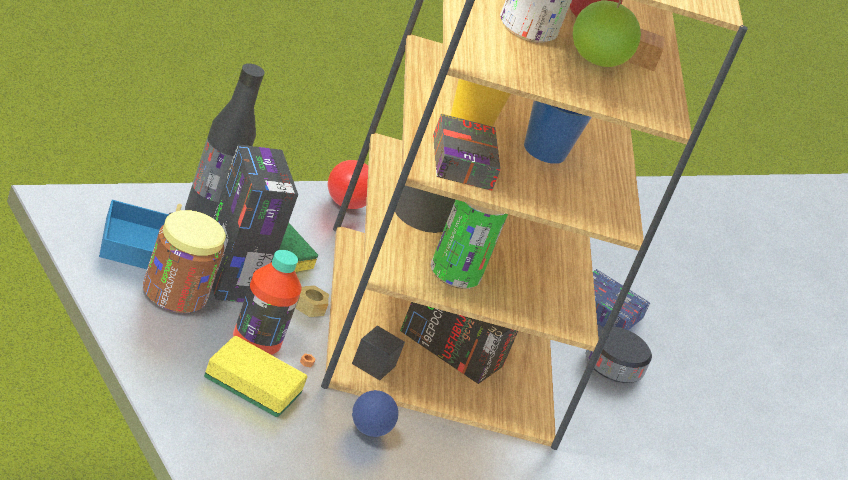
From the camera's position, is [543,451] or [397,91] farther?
[397,91]

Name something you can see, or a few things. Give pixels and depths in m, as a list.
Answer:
- cup [553, 132]: 2.968 m
- tray [130, 234]: 3.158 m

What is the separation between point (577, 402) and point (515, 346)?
0.691ft

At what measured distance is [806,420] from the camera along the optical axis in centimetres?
331.3

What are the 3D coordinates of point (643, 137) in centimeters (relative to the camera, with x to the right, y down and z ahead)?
(47.1, -22.0, 521.3)

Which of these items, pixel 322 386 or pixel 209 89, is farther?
pixel 209 89

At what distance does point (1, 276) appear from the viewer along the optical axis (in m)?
4.091

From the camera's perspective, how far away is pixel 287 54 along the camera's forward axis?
5015 mm

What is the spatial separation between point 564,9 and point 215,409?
636mm

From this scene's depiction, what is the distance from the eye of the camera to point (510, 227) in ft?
10.352

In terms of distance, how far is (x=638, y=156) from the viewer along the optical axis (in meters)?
5.137

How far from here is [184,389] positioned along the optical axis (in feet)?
9.627

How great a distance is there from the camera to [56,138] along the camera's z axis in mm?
4486

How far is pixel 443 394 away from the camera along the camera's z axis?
3082 millimetres

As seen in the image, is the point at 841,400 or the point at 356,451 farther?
the point at 841,400

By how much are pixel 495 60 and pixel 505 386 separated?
1.652 ft

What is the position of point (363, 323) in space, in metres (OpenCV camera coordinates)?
(-0.079, 0.108, 3.153)

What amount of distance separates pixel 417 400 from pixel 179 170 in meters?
1.578
